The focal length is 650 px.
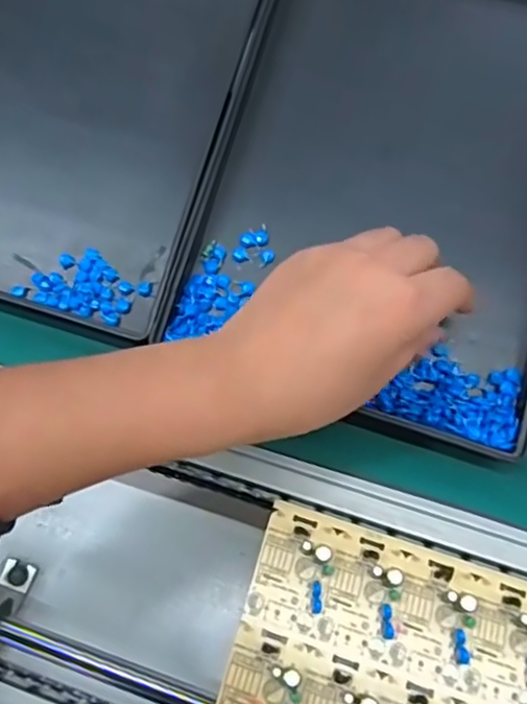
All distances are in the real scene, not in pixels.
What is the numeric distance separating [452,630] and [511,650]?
0.03 meters

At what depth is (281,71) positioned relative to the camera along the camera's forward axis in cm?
37.0

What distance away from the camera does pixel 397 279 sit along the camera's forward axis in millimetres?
253

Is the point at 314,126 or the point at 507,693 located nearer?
the point at 507,693

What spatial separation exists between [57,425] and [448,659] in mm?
216

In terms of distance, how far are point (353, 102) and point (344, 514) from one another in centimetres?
23.1

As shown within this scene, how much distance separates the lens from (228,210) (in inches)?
14.26

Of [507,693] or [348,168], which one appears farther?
[348,168]

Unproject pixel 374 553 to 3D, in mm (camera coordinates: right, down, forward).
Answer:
(54, 99, 329)

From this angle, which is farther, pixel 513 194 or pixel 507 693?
pixel 513 194

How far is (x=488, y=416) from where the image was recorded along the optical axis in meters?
0.33

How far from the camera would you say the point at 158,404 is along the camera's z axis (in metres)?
0.23

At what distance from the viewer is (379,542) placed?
334mm

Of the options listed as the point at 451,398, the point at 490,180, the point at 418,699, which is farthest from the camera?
the point at 490,180

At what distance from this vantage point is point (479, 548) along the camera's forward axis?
1.060 ft

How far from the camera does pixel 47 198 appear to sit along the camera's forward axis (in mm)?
364

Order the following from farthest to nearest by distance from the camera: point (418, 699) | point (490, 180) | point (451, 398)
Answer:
point (490, 180) > point (451, 398) > point (418, 699)

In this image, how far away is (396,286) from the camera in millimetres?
251

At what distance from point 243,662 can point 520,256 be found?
256mm

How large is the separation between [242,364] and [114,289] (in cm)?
14.3

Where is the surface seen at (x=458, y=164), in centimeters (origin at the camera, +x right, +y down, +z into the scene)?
(11.1, -10.9, 37.6)

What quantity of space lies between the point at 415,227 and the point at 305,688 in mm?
248

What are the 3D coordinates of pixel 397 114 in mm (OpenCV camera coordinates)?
(77, -139, 377)
